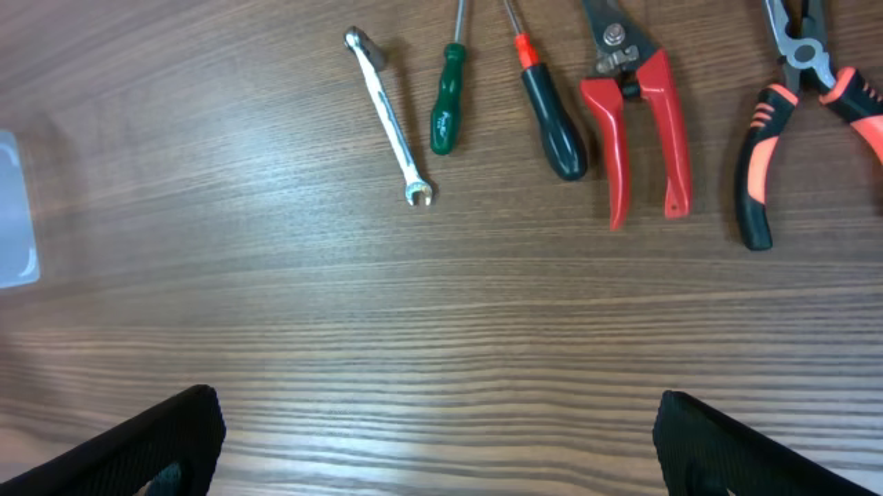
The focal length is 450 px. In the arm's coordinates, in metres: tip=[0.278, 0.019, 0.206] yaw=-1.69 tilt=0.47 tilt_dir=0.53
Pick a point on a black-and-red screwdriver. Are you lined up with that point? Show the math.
Black-and-red screwdriver: pixel (562, 142)
Going straight down, the gripper lands at: (532, 279)
Gap right in the picture ≈ 0.018 m
Gap up in the picture ≈ 0.088 m
Picture right, in the arm's axes = (cos(yaw), sin(yaw)) = (cos(-1.69), sin(-1.69)) = (-0.119, -0.993)
Picture up, in the arm's axes = (-sin(yaw), cos(yaw)) = (0.993, -0.119)
Move = gap right * picture right + gap up * picture up = 0.018 * (-0.119, -0.993) + 0.088 * (0.993, -0.119) = (0.085, -0.028) m
Target = tip + move = (0.278, 0.019) + (0.085, -0.028) = (0.363, -0.009) m
Distance to move = sqrt(0.085^2 + (-0.028)^2) = 0.089 m
Lined up (within 0.02 m)? 0.089 >= 0.02, so no
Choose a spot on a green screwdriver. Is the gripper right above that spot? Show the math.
Green screwdriver: pixel (446, 112)
Going straight down, the gripper lands at: (532, 279)
Gap right in the picture ≈ -0.057 m
Gap up in the picture ≈ 0.111 m
Picture right, in the arm's axes = (cos(yaw), sin(yaw)) = (cos(-1.69), sin(-1.69)) = (-0.119, -0.993)
Picture up, in the arm's axes = (-sin(yaw), cos(yaw)) = (0.993, -0.119)
Move = gap right * picture right + gap up * picture up = -0.057 * (-0.119, -0.993) + 0.111 * (0.993, -0.119) = (0.117, 0.043) m
Target = tip + move = (0.278, 0.019) + (0.117, 0.043) = (0.395, 0.062) m
Distance to move = sqrt(0.117^2 + 0.043^2) = 0.125 m
Lined up (within 0.02 m)? 0.125 >= 0.02, so no
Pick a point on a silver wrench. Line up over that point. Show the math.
Silver wrench: pixel (373, 61)
Going straight down, the gripper lands at: (532, 279)
Gap right in the picture ≈ -0.112 m
Gap up in the picture ≈ 0.151 m
Picture right, in the arm's axes = (cos(yaw), sin(yaw)) = (cos(-1.69), sin(-1.69)) = (-0.119, -0.993)
Picture up, in the arm's axes = (-sin(yaw), cos(yaw)) = (0.993, -0.119)
Move = gap right * picture right + gap up * picture up = -0.112 * (-0.119, -0.993) + 0.151 * (0.993, -0.119) = (0.163, 0.093) m
Target = tip + move = (0.278, 0.019) + (0.163, 0.093) = (0.441, 0.112) m
Distance to move = sqrt(0.163^2 + 0.093^2) = 0.188 m
Lined up already (within 0.02 m)? 0.188 >= 0.02, so no
